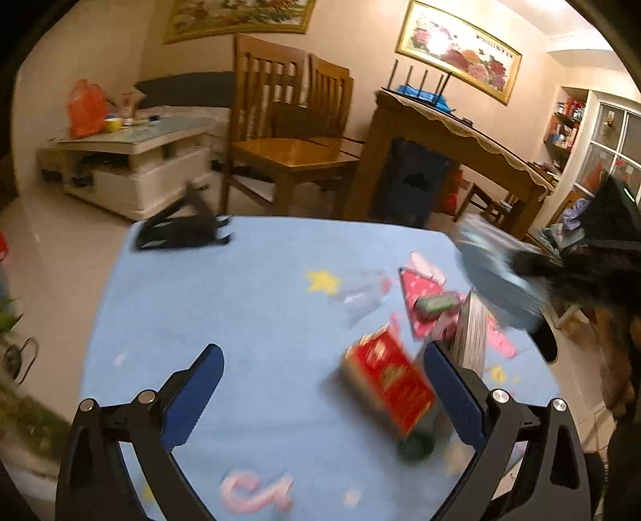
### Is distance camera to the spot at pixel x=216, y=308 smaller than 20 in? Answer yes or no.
yes

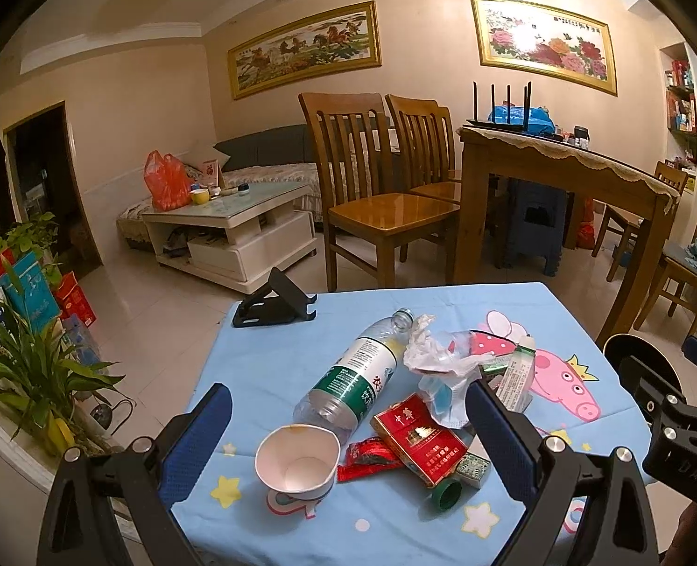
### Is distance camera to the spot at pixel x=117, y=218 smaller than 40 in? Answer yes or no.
no

